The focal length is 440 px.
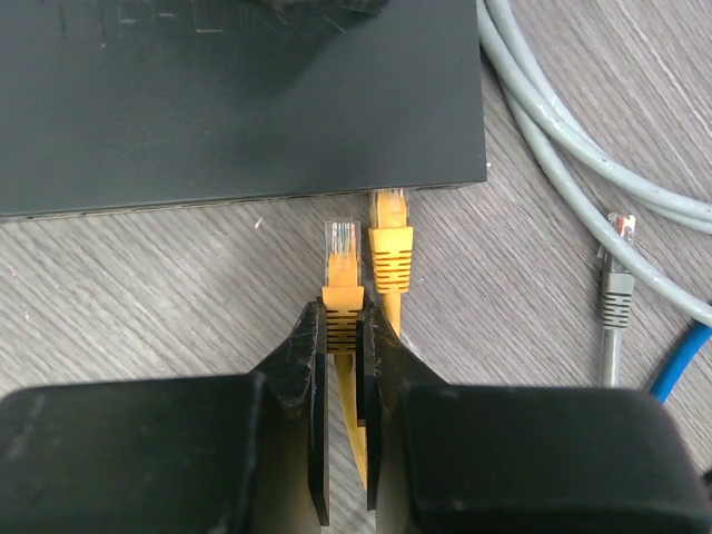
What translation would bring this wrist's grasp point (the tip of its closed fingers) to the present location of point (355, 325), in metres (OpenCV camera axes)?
(0.002, 0.000, -0.016)

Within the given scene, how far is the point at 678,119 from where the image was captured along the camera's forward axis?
0.170 m

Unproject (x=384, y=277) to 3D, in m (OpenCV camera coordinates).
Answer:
(0.009, 0.004, 0.141)

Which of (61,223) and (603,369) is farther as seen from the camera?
(603,369)

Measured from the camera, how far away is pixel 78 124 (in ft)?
0.372

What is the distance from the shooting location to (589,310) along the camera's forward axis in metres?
0.170

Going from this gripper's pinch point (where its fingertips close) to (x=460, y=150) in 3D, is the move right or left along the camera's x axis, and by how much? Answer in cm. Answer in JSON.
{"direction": "right", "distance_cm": 3.4}

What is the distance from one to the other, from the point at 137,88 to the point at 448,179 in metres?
0.090

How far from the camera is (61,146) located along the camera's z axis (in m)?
0.113

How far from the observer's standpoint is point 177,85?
0.382ft

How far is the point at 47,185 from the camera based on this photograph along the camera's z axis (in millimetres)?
113

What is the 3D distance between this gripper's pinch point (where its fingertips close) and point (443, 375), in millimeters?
43

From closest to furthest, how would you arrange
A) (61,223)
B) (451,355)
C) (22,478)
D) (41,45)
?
1. (22,478)
2. (41,45)
3. (61,223)
4. (451,355)

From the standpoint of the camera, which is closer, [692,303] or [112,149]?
[112,149]

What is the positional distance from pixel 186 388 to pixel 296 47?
112 mm

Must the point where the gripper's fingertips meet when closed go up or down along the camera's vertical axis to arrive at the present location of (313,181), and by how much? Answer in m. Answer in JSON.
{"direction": "up", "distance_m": 0.042}

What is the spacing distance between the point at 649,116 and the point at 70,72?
19.6 cm

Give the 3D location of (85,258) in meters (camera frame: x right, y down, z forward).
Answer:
(-0.088, -0.003, 0.139)

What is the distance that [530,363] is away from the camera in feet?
0.549

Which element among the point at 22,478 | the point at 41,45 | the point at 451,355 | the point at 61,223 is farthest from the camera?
the point at 451,355

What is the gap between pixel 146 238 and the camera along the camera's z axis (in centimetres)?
14.1

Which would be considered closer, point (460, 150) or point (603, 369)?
point (460, 150)

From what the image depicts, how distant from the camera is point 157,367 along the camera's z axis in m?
0.145

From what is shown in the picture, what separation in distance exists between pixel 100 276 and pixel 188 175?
0.168 feet

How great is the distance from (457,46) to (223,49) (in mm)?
68

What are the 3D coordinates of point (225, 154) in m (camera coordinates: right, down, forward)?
(-0.037, -0.031, 0.120)

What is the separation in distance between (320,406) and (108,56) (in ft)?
0.344
